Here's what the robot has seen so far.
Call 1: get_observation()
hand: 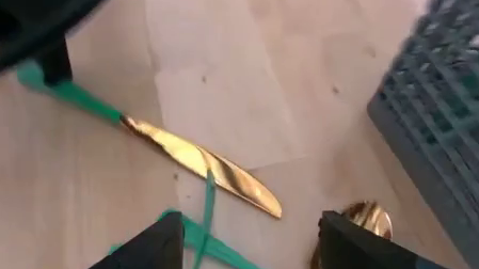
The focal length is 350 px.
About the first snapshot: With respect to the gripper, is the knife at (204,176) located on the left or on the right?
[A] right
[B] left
[B]
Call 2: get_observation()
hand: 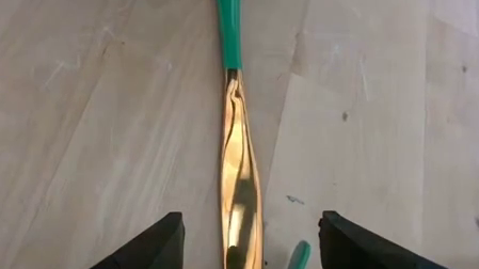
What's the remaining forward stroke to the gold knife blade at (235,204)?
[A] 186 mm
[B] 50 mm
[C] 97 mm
[B]
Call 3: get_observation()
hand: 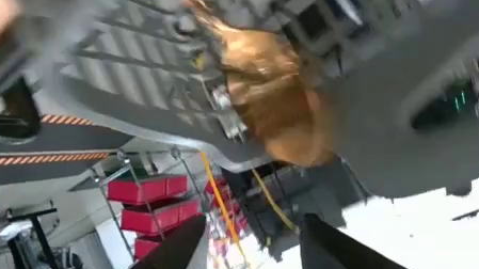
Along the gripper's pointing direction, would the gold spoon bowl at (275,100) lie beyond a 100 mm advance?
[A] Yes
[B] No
[B]
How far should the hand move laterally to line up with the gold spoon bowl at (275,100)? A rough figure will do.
Right: 16 mm.
